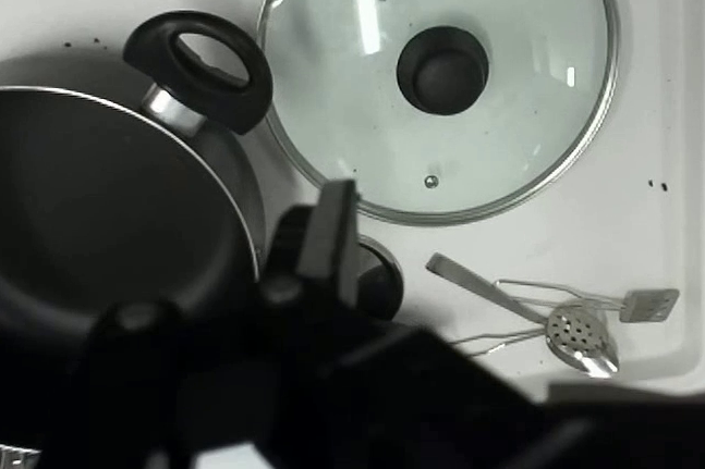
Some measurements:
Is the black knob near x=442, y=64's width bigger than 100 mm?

No.

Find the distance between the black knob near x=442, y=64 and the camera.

Around 524 mm.

